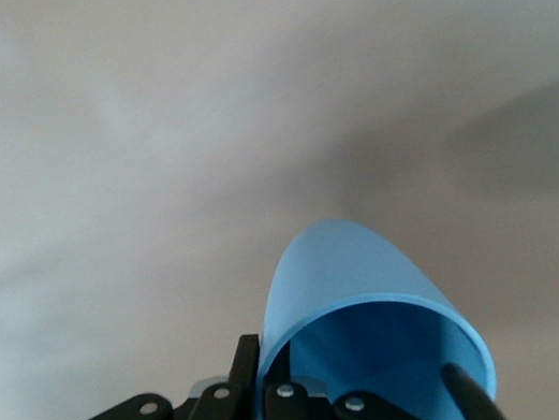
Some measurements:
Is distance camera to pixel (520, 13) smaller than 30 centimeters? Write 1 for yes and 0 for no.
1
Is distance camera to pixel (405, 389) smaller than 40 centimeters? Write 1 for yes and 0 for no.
1
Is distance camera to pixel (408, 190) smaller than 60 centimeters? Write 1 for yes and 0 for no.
1
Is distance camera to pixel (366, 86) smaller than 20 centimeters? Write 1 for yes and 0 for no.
0
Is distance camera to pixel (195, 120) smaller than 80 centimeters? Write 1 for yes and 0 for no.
1
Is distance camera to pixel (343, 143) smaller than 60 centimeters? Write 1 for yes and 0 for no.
1
